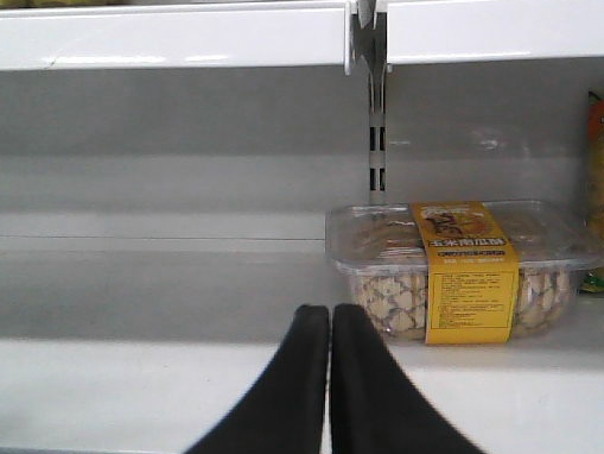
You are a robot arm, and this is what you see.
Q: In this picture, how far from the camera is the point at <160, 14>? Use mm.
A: 306 mm
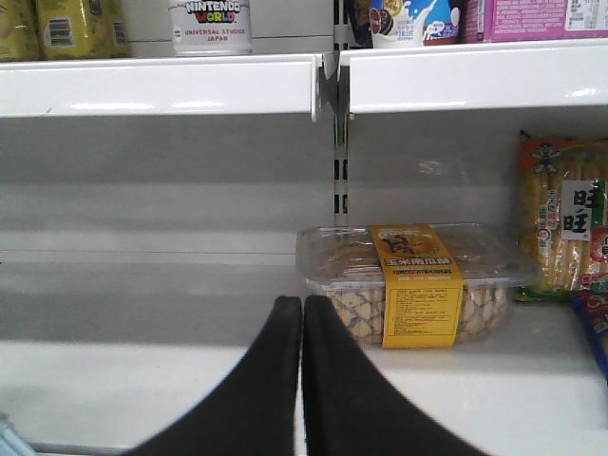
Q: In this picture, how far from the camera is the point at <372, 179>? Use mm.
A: 639 mm
